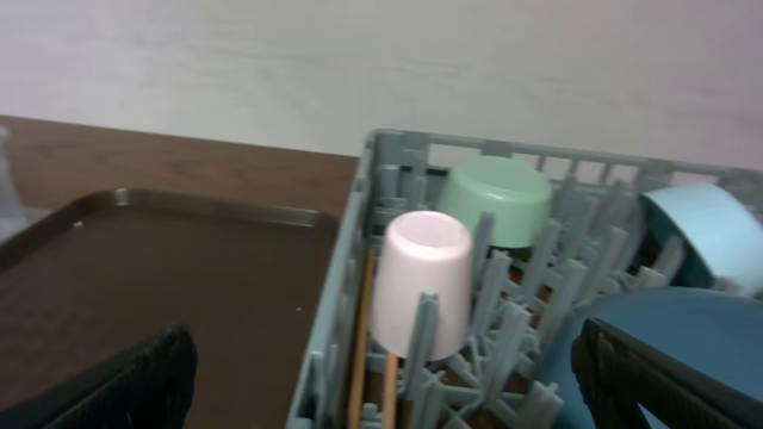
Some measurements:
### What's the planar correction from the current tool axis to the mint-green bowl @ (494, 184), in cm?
10.4 to the right and 5.2 down

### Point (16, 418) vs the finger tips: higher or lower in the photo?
Lower.

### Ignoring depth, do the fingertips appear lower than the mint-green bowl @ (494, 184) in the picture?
Yes.

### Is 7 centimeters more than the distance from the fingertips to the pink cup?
No.

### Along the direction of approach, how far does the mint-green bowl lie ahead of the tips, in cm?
26.1

